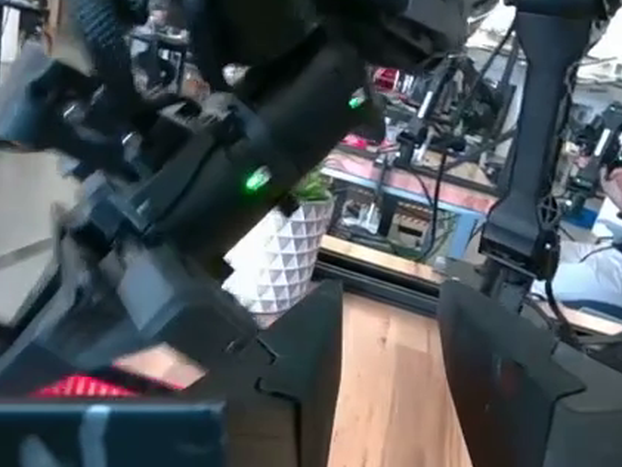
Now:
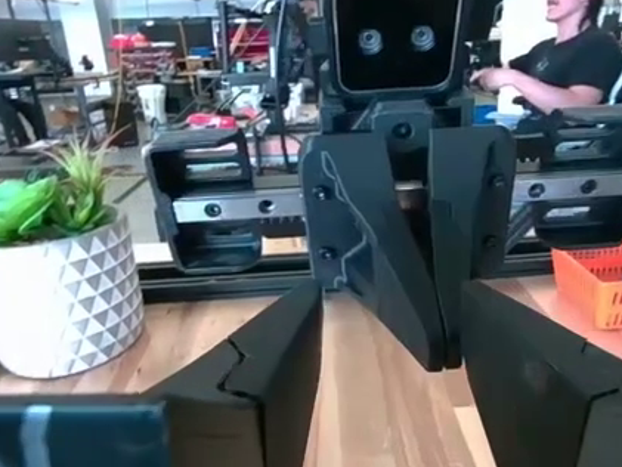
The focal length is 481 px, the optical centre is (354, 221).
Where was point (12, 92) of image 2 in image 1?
[165, 53]
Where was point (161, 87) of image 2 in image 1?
hidden
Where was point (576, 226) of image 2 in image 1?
moved
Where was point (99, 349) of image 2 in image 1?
[276, 300]
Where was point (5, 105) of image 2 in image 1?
[155, 62]
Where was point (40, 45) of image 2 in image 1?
hidden
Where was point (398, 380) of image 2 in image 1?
hidden
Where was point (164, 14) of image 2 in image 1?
hidden
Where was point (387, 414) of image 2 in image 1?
hidden
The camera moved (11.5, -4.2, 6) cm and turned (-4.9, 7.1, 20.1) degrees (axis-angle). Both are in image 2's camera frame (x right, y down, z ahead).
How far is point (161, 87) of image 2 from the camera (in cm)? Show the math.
In image 1: hidden, so can't triangulate
Depth ≈ 452.2 cm
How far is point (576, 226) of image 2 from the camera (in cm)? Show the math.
In image 1: it moved, so can't triangulate
Depth ≈ 17.7 cm
